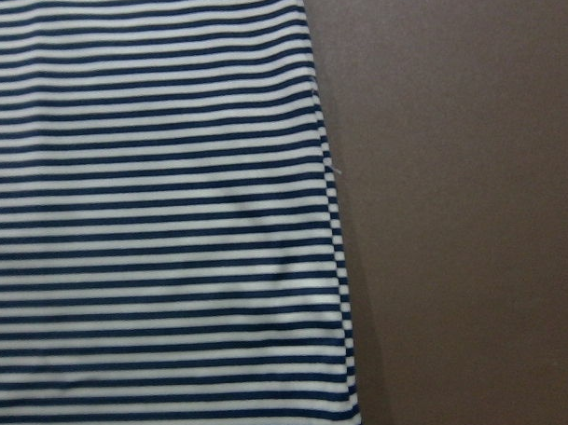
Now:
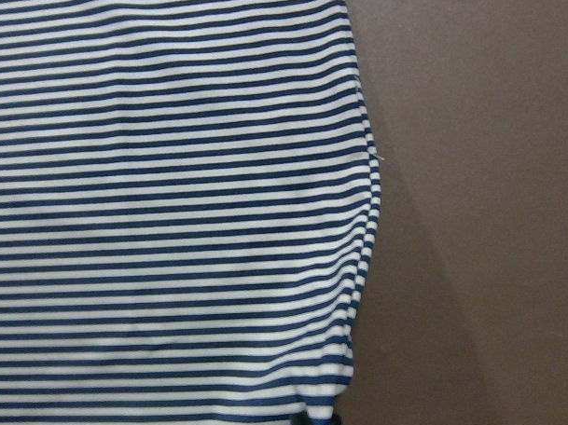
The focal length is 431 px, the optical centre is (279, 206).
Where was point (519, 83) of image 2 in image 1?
[505, 81]
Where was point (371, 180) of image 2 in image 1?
moved
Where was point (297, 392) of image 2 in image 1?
out of view
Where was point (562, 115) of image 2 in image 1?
[552, 116]
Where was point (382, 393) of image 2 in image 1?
out of view
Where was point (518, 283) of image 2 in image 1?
[507, 305]
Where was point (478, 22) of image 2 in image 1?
[459, 15]
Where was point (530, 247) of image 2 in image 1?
[519, 264]
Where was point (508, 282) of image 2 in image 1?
[496, 304]
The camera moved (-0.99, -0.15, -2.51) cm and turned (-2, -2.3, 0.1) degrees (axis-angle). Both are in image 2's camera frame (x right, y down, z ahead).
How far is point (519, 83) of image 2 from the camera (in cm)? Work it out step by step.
Same point in image 1: (505, 81)
Lens distortion: small
With the camera's turn undone = (505, 81) rotated by (2, 2.3, -0.1) degrees = (530, 61)
Parallax in y = 61 - 83 = -22 px
Pixels from centre = 61 - 206 = -145 px
Depth = (focal length × move down - pixels from centre × move ahead) / parallax = (431 × (-0.15) - (-145) × (-2.51)) / (-22) = (-64.65 - 363.95) / (-22) = -428.6 / (-22) = 19.5 cm
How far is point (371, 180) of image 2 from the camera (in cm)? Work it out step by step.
Same point in image 1: it moved, so can't triangulate
Estimated depth ≈ 19.9 cm
